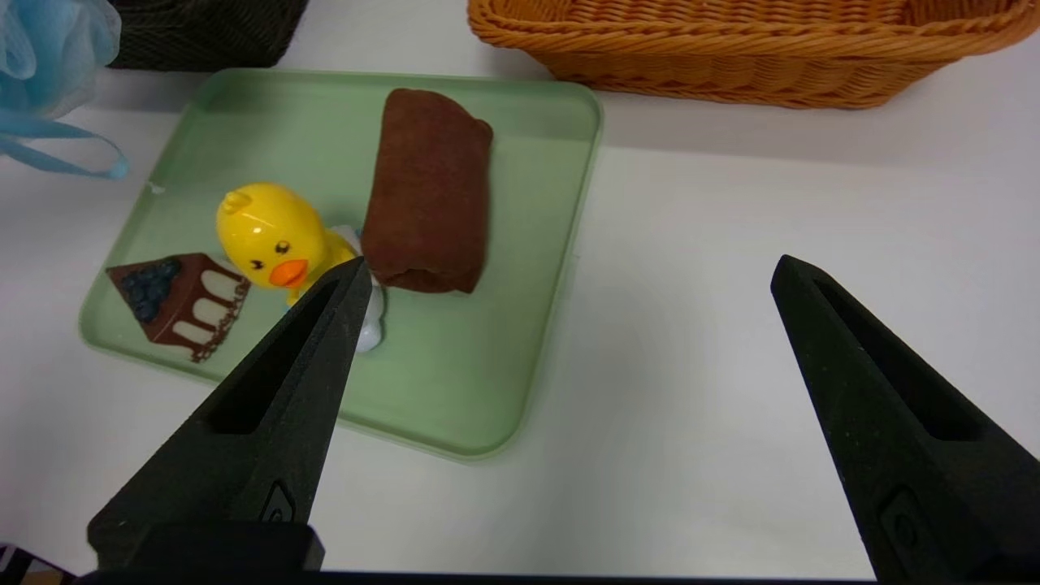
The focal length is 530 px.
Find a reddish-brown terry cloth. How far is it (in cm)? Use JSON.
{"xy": [424, 236], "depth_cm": 30.5}
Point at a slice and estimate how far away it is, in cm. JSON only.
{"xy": [182, 291], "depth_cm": 35.5}
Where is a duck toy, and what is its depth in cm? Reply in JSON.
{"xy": [283, 249], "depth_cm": 27.3}
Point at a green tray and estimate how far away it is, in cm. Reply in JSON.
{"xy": [279, 127], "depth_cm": 45.1}
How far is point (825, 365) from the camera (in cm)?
9.5
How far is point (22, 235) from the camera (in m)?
0.49
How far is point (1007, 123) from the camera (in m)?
0.31
